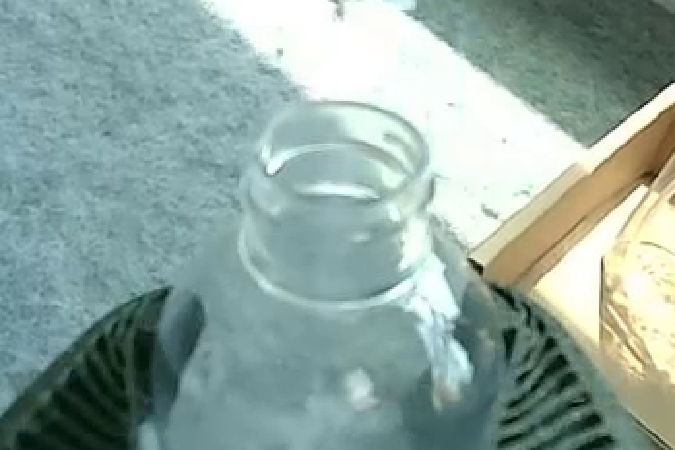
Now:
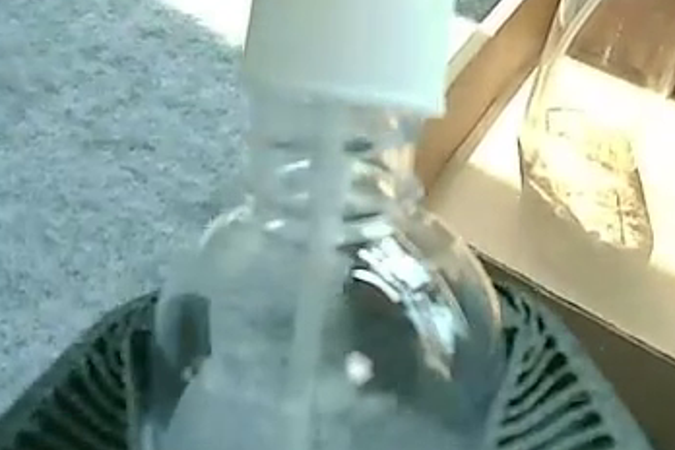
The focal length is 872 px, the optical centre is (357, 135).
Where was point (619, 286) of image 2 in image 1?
out of view
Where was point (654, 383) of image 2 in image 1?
out of view
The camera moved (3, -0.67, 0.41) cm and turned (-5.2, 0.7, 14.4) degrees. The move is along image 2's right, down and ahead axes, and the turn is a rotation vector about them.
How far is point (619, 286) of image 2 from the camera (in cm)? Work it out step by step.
Match in image 1: out of view, so can't triangulate
Depth ≈ 26.0 cm
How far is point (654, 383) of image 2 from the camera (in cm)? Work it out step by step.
Match in image 1: out of view, so can't triangulate
Depth ≈ 20.8 cm
